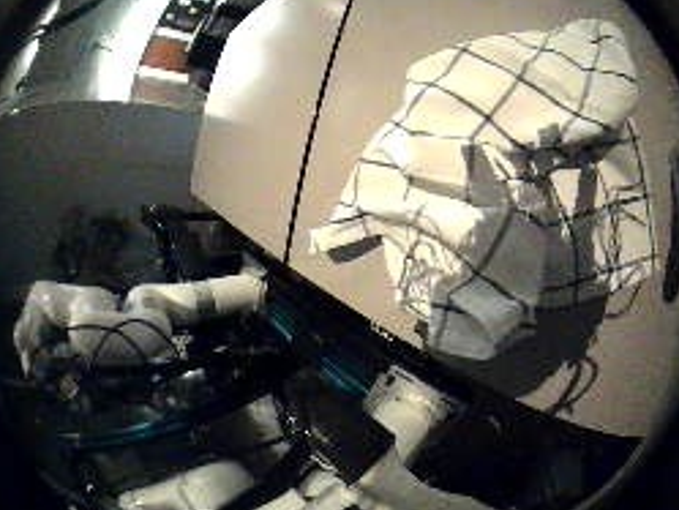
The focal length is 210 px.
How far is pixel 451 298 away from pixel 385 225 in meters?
0.087

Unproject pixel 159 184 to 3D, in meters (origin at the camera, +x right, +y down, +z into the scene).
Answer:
(-1.647, -0.626, 1.432)

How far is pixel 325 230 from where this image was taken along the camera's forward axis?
0.664 feet

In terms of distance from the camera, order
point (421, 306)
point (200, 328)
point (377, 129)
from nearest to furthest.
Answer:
point (421, 306) → point (377, 129) → point (200, 328)

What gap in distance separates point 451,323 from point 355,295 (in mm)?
148

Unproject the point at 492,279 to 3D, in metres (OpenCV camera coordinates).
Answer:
(0.105, 0.018, 0.122)

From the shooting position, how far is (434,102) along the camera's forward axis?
134 millimetres

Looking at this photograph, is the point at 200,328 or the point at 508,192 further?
the point at 200,328

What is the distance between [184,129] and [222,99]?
122.6 cm

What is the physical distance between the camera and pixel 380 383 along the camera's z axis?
0.998 ft

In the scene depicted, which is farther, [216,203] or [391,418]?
[216,203]

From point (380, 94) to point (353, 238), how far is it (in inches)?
7.54

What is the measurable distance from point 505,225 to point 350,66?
0.305 meters

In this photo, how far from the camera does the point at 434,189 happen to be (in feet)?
0.529

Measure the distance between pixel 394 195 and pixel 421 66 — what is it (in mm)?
132

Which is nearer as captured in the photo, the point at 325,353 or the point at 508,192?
the point at 508,192

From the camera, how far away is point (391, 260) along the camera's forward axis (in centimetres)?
19.2

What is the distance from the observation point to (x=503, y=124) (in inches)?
4.52

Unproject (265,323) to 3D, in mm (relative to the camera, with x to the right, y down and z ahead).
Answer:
(-197, 185, 526)

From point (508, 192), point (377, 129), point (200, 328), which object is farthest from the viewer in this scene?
point (200, 328)

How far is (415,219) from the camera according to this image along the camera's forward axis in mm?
146

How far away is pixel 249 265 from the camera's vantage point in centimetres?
52.5

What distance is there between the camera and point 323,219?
29.2 cm
